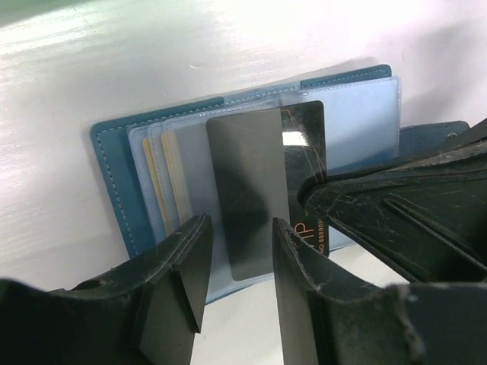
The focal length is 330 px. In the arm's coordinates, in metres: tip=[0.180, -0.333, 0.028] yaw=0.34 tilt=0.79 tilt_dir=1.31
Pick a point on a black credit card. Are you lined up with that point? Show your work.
Black credit card: pixel (266, 142)
Where the gripper would land, going straight down: (232, 217)
Gap right in the image ≈ 0.016 m
Gap up in the image ≈ 0.034 m
Image right, in the arm's axes = (cos(yaw), sin(yaw)) = (cos(0.34), sin(0.34)) = (0.943, 0.333)
Image up, in the arm's axes = (-sin(yaw), cos(yaw)) = (-0.333, 0.943)
Move = gap right × image right + gap up × image up = 0.016 × (0.943, 0.333) + 0.034 × (-0.333, 0.943) = (0.004, 0.037) m
Target = tip + move = (0.180, -0.333) + (0.004, 0.037) = (0.184, -0.296) m
Distance to move = √(0.004² + 0.037²) = 0.037 m
Lined up (within 0.02 m)? 0.037 ≥ 0.02, so no
